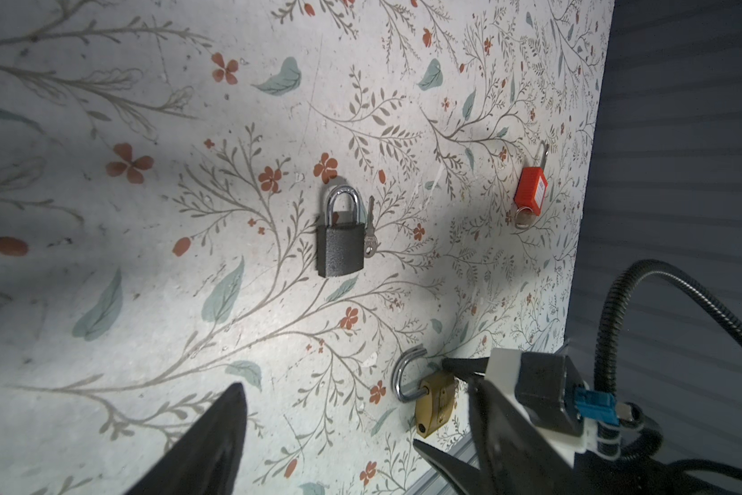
finger-to-black padlock at pixel (341, 247) gap (inches) = 3.7
